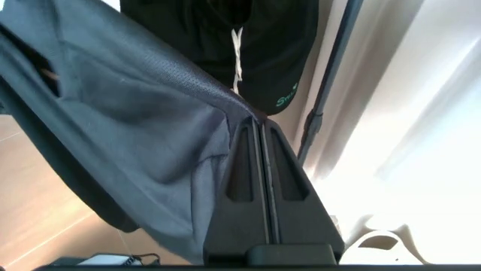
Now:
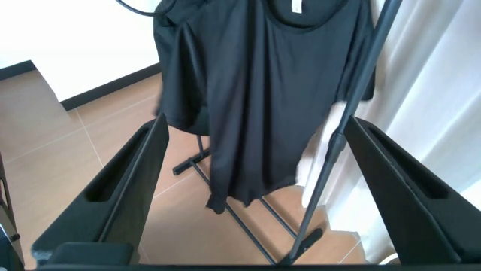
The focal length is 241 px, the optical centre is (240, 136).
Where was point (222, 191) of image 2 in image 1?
hidden
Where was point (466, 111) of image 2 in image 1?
[436, 93]
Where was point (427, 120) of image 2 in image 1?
[400, 102]
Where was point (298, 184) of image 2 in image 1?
hidden
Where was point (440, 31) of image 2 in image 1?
[412, 11]
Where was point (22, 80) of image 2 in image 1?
out of view
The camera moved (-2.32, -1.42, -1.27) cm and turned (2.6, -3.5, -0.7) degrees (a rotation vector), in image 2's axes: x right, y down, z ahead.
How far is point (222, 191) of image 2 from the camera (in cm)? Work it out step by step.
In image 1: hidden, so can't triangulate
Depth by eye ≈ 65.1 cm
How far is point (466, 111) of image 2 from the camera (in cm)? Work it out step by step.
In image 1: (436, 93)
Lens distortion: small
Without the rotation = (436, 93) rotated by (-2.6, 3.5, 0.7) degrees = (461, 105)
Disparity in y = 105 - 111 = -6 px, too small to triangulate
Depth by eye ≈ 54.9 cm
